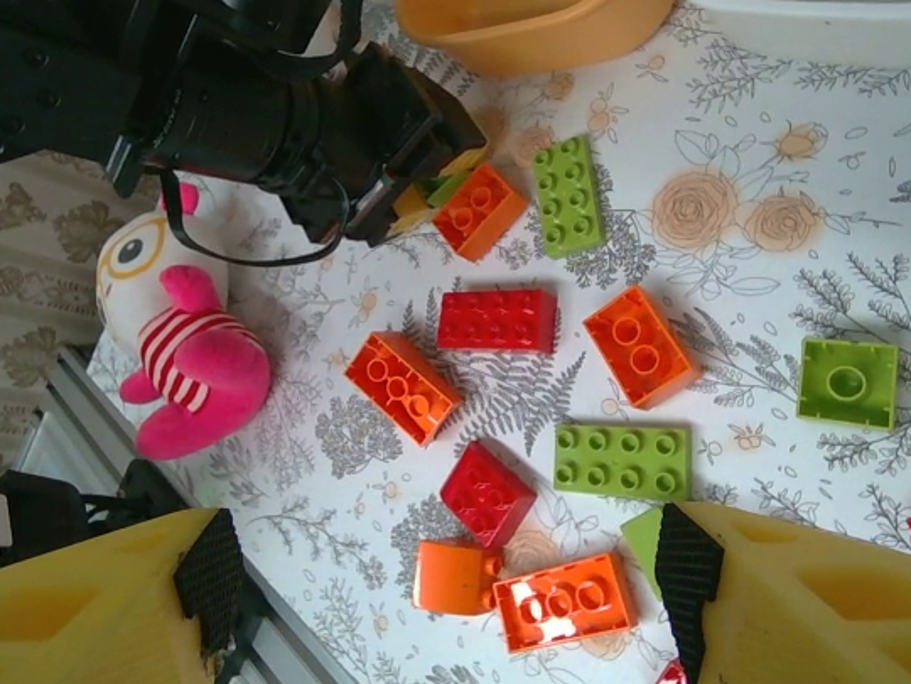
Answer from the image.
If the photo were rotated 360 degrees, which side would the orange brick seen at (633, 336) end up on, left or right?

Right

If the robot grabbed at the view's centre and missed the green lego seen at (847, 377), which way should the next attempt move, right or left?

Right

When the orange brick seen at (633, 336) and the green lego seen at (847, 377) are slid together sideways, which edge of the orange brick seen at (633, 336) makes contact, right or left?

Right

